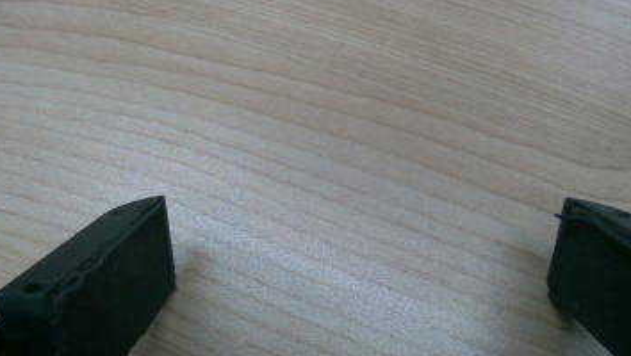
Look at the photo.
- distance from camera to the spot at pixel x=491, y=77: 12.6 cm
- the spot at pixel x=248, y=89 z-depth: 12.5 cm
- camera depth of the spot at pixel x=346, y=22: 13.9 cm
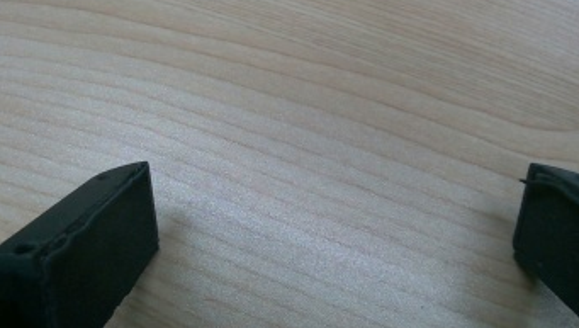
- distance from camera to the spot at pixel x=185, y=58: 12.5 cm
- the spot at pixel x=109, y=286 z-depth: 7.2 cm
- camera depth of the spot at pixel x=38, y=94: 12.0 cm
